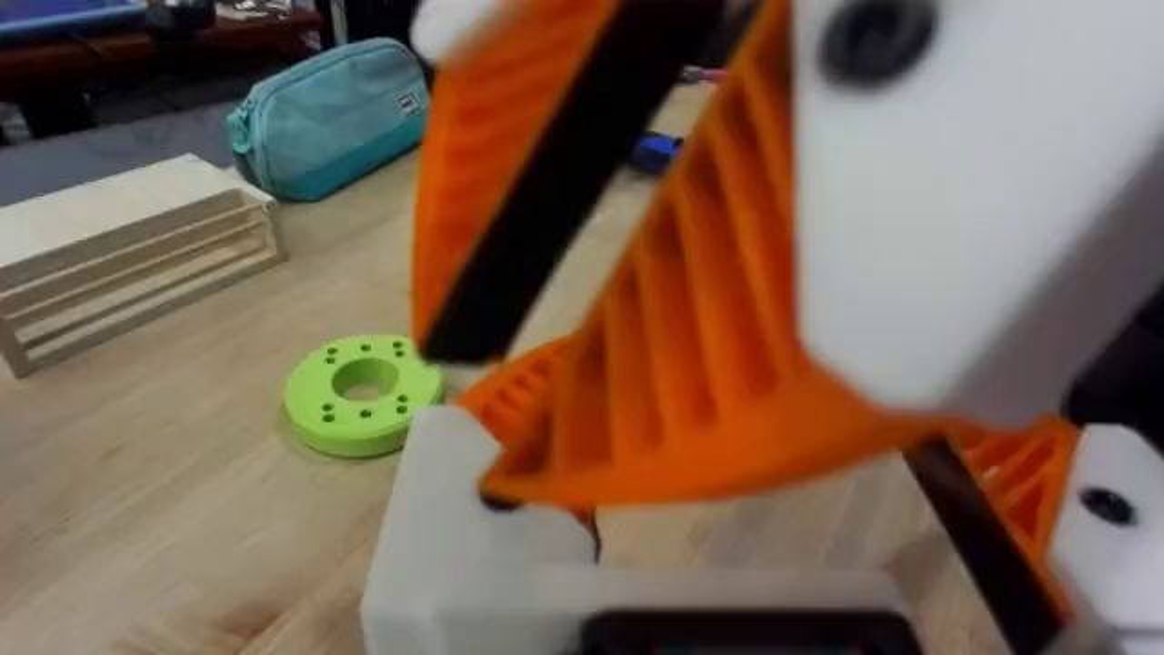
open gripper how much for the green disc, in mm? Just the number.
86
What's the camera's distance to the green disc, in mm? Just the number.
401
